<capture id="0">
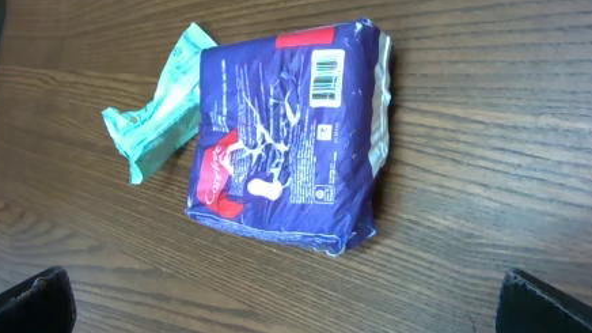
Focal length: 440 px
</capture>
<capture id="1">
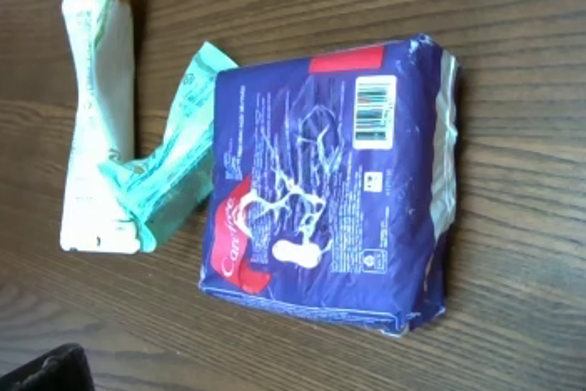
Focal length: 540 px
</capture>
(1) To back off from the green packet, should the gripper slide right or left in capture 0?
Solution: Right
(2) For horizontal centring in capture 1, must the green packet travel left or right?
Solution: Right
